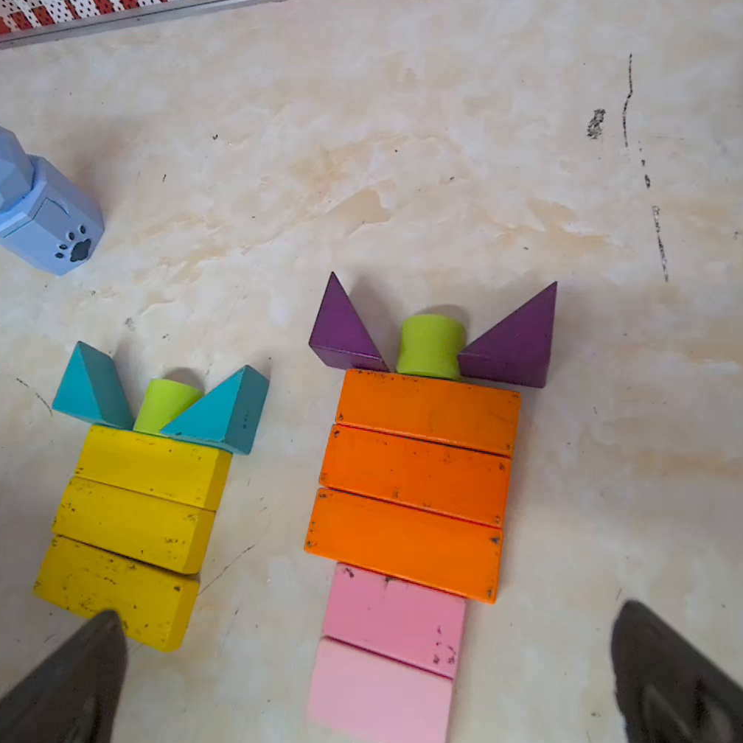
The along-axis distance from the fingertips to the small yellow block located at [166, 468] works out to 155 mm.
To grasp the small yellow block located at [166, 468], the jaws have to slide left.
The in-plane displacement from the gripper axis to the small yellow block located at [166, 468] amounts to 107 mm to the left and 82 mm down.
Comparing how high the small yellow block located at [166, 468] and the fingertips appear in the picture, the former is higher.
